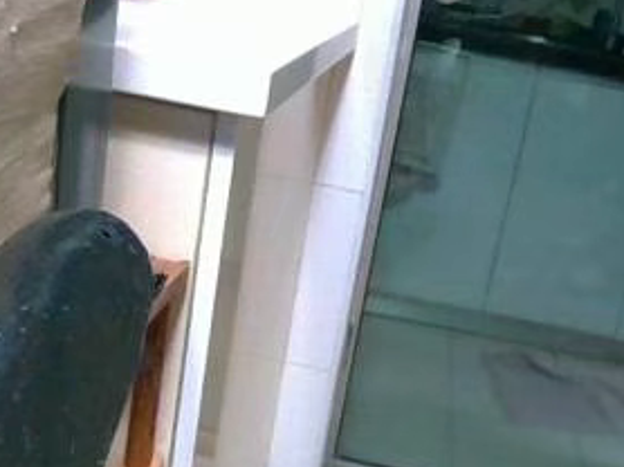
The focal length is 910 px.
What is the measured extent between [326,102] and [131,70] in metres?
0.425

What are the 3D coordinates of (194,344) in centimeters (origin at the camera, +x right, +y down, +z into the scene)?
(-9.4, 8.9, 73.7)

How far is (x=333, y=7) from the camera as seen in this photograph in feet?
3.433

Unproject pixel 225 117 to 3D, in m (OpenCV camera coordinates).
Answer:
(-0.066, -0.089, 0.699)

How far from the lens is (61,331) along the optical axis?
7.8cm

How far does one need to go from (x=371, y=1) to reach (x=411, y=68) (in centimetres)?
15.2

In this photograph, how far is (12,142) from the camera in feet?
1.345

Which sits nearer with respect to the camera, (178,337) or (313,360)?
(178,337)

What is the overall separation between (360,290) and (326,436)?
0.199m

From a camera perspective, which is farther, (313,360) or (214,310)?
(313,360)

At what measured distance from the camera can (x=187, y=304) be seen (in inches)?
28.45

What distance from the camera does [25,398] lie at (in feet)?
0.233

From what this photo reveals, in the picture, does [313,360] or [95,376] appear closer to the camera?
[95,376]

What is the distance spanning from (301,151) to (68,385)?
900mm

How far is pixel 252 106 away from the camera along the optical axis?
674mm

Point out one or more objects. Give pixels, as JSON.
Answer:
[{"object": "glass door", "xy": [544, 182]}]

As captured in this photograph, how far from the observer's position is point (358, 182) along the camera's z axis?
1.105 m

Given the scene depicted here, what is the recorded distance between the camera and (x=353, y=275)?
1.141m
